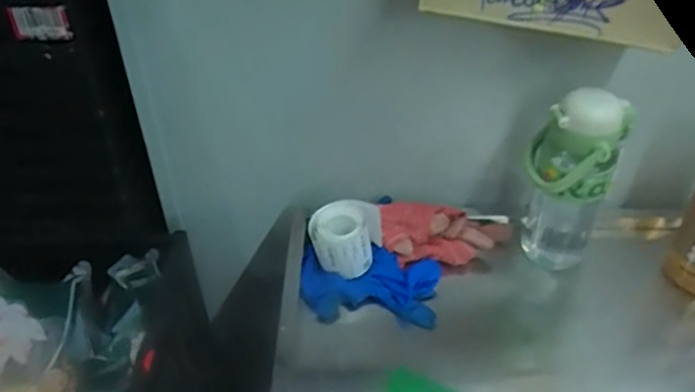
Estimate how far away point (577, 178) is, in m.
0.684
